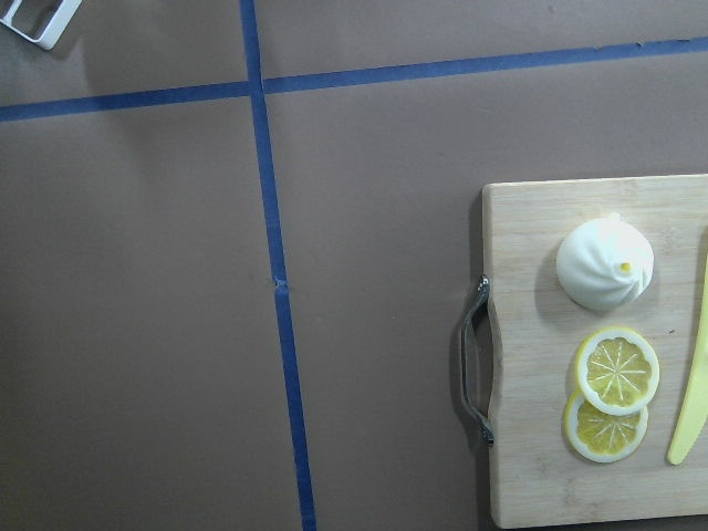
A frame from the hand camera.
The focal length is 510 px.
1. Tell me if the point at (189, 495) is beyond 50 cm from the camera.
nope
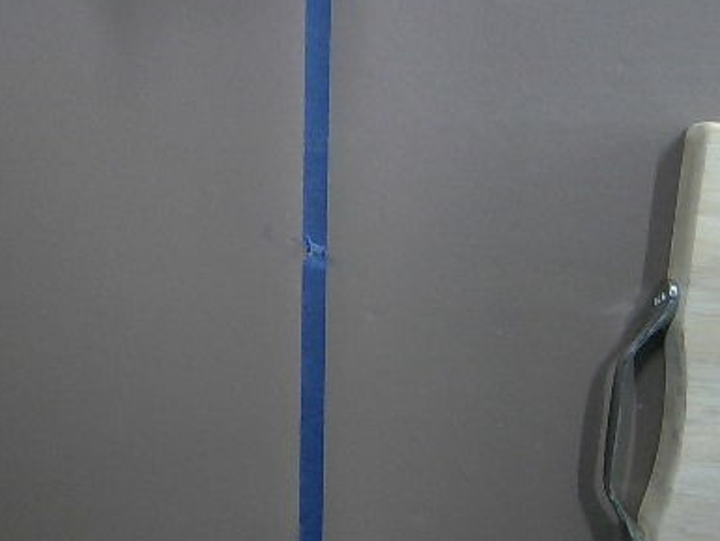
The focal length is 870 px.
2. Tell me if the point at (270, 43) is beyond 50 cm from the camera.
nope
